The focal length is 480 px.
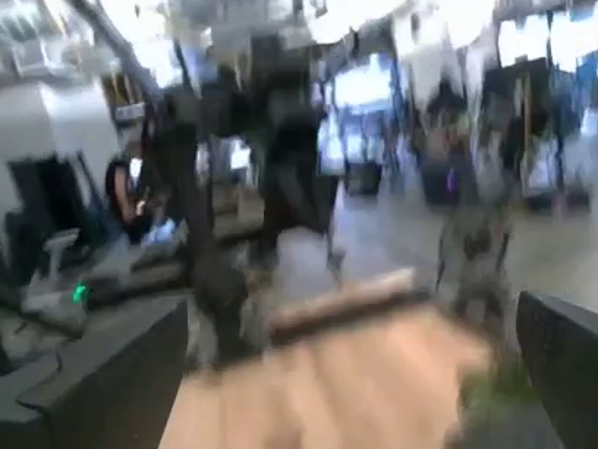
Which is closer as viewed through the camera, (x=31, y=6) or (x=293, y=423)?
(x=293, y=423)

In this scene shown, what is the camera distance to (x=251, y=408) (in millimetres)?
664

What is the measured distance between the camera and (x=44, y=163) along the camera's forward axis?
4387 mm

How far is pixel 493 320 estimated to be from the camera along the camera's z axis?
74.1 centimetres

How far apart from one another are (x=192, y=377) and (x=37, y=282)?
3127 millimetres

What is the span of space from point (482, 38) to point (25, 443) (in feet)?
16.71

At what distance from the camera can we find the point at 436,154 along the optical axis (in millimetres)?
4852

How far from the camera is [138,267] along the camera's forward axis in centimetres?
139.8

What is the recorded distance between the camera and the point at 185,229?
79.1 centimetres

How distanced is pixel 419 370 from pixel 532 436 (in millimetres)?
370

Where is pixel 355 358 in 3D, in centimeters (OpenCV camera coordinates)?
(8.9, 20.9, 73.6)

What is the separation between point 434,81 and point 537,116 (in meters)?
1.03

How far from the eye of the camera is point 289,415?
0.63 meters

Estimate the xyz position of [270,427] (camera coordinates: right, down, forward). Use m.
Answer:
(-0.036, 0.262, 0.611)

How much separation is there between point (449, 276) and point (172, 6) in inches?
127.70

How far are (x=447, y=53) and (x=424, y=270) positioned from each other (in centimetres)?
234.4

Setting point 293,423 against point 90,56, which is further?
point 90,56

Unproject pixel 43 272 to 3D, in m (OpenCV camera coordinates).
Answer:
(-1.856, 0.347, 3.487)

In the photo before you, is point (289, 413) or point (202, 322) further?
point (202, 322)

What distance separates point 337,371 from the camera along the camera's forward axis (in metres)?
0.71

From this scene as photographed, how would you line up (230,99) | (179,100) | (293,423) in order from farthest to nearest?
(179,100) > (293,423) > (230,99)

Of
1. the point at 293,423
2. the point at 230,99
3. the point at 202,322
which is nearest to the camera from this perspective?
the point at 230,99

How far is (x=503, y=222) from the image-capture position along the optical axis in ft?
9.61
